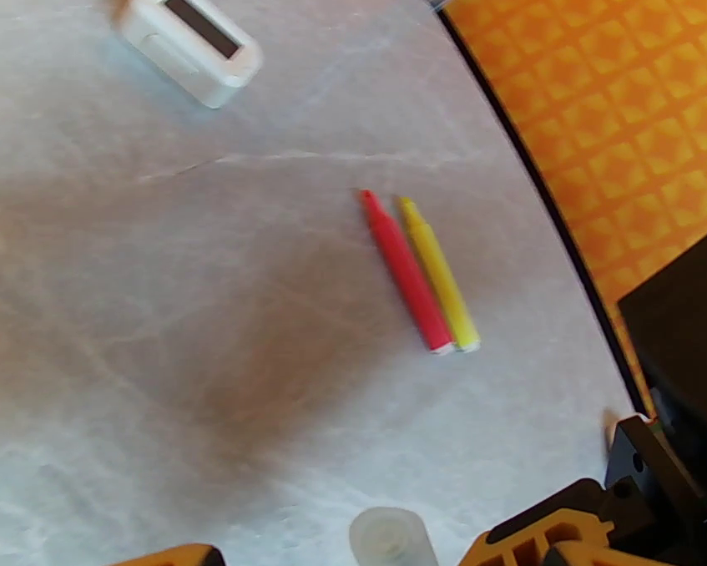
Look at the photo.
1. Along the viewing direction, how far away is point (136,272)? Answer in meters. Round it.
0.24 m
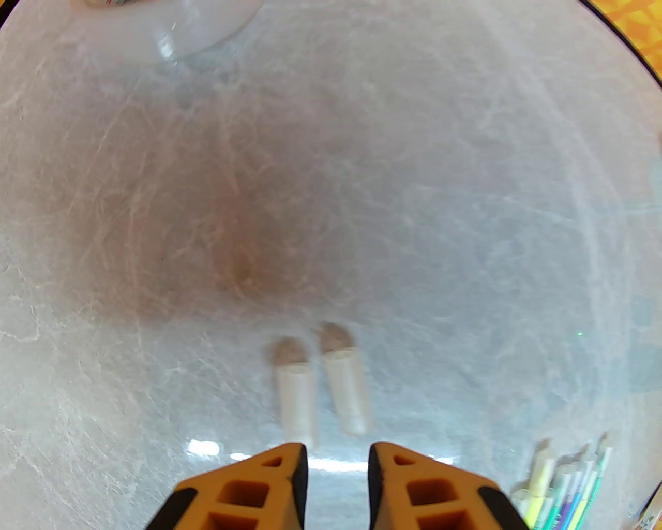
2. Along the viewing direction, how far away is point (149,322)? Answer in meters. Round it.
0.13 m
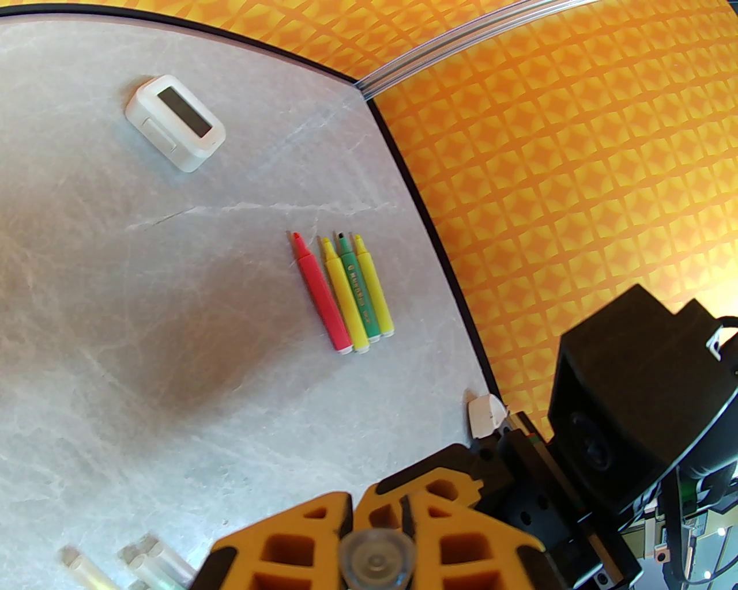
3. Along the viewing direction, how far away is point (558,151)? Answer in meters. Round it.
0.59 m
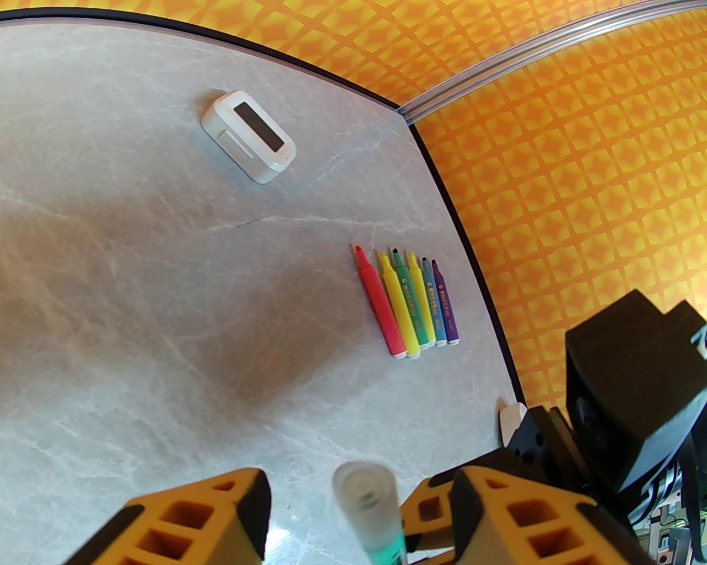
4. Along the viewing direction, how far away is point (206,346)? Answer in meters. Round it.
0.22 m
